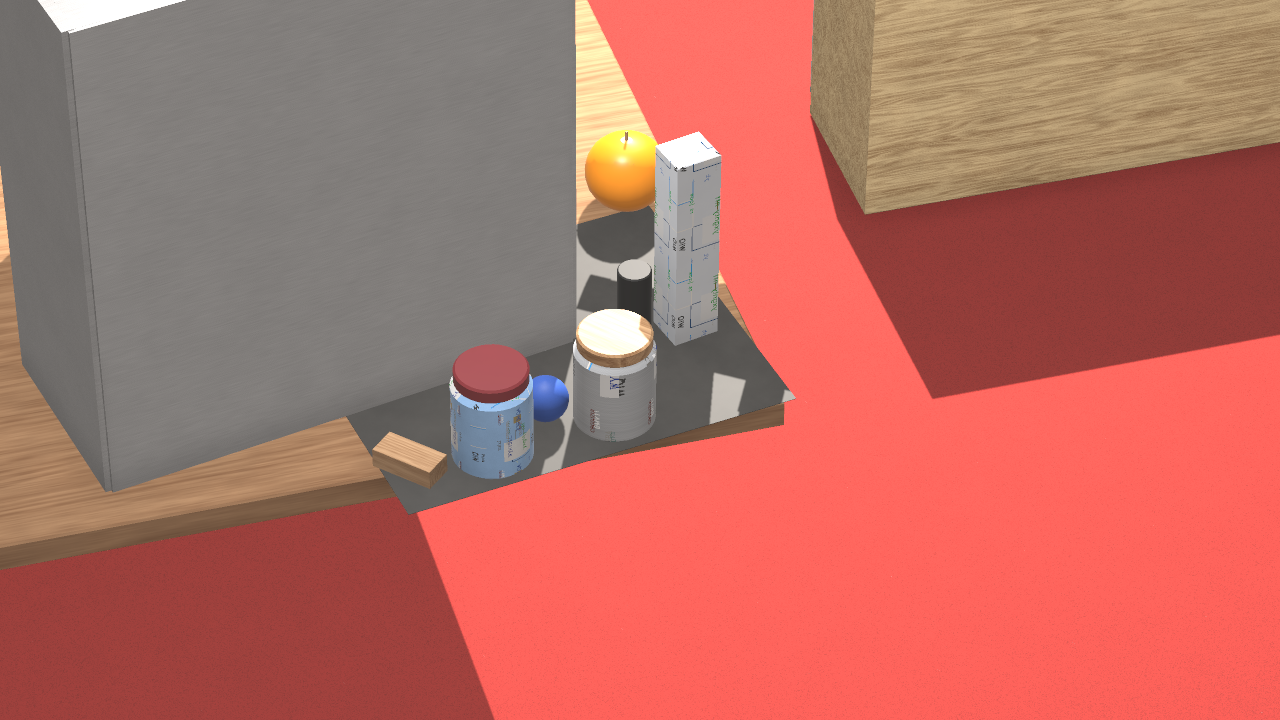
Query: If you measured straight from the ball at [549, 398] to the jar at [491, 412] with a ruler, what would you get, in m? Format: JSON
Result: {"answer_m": 0.10}
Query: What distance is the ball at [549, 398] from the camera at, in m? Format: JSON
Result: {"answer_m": 3.89}
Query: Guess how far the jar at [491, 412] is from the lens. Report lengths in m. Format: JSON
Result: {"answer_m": 3.80}
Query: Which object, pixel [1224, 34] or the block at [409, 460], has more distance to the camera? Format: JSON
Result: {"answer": "pixel [1224, 34]"}
